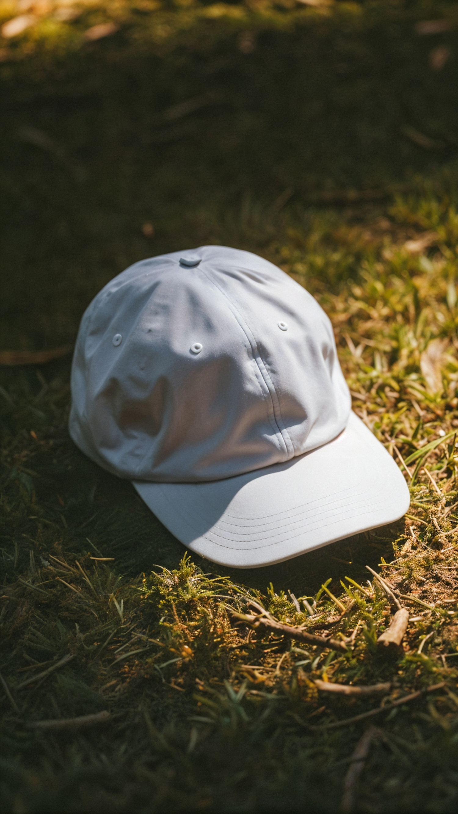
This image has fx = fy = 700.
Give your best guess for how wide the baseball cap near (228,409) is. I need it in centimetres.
17.3 cm

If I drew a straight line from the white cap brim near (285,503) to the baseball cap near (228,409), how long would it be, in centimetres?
7.2 cm

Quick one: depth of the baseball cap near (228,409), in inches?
18.3 in

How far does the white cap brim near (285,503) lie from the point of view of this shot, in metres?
0.457 m

